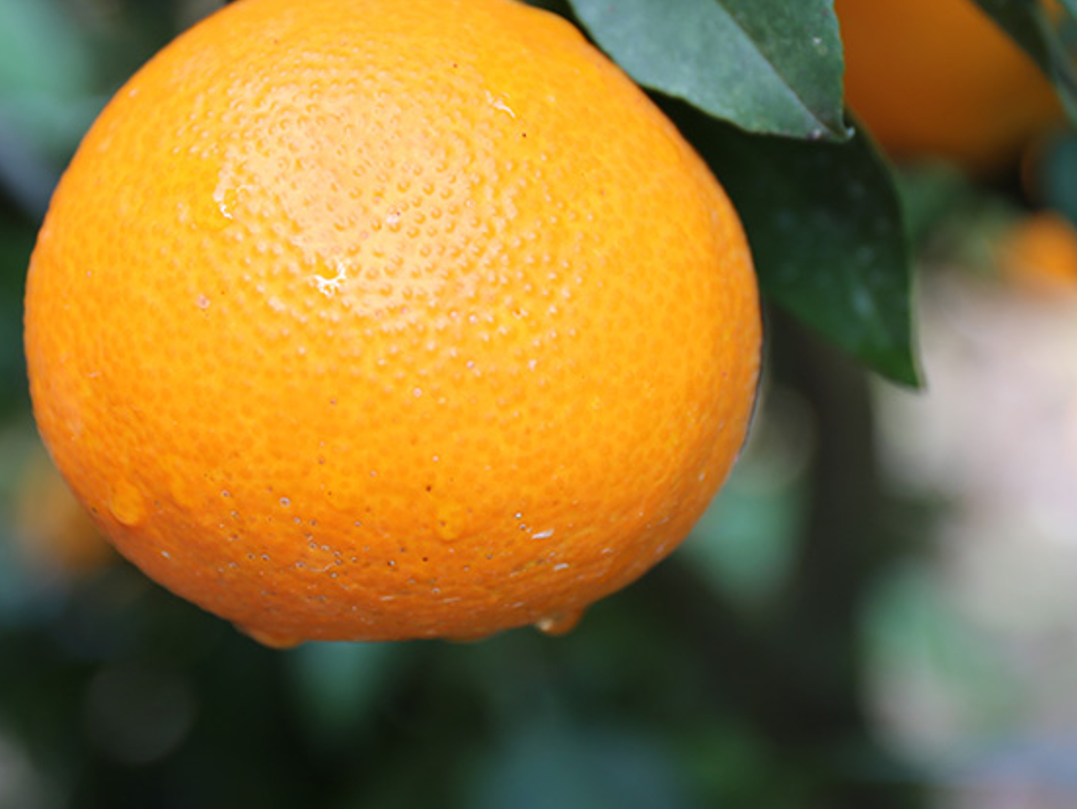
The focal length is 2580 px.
1. Camera distance of the orange fruit at (392, 310) (centimetres)?
approximately 25.8 cm
